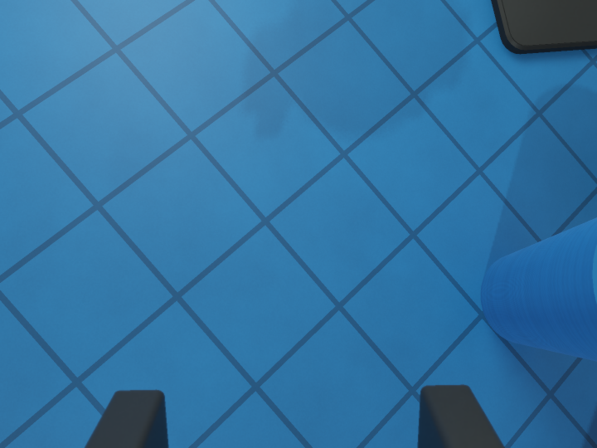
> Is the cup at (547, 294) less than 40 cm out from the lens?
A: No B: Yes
B
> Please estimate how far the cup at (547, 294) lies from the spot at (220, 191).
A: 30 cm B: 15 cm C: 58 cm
B
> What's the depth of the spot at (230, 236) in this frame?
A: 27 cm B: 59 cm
A
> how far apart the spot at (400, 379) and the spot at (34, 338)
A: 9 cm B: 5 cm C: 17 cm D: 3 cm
C
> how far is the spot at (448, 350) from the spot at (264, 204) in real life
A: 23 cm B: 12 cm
B
